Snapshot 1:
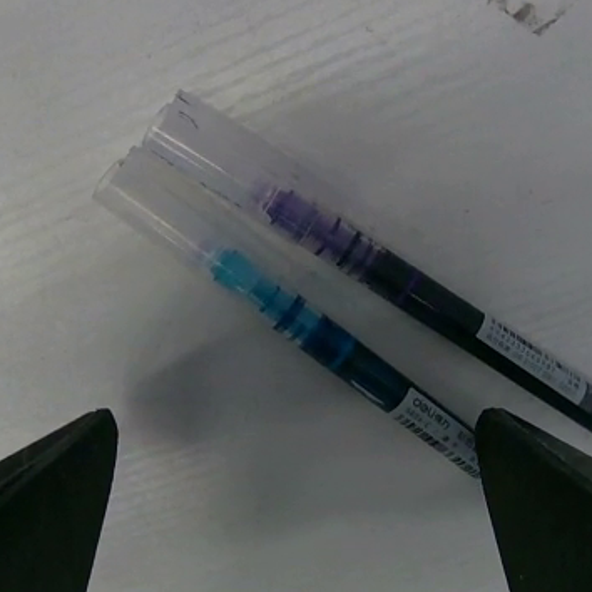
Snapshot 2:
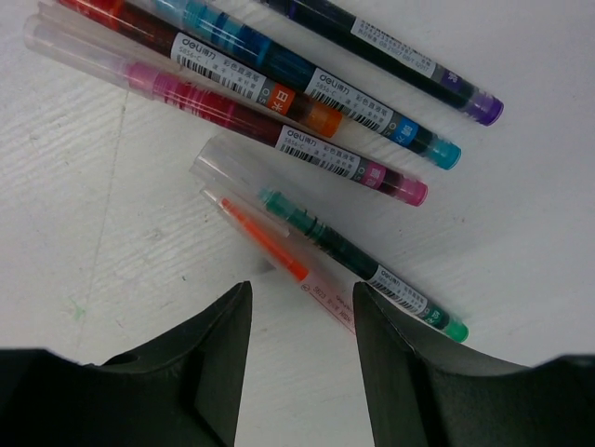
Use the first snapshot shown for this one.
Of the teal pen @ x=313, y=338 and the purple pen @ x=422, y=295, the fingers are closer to the teal pen.
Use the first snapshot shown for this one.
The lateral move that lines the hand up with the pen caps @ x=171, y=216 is 2.8cm left.
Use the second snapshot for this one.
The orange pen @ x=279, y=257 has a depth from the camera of 14.9cm.
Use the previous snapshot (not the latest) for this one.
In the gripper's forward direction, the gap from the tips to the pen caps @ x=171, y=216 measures 3.0cm.
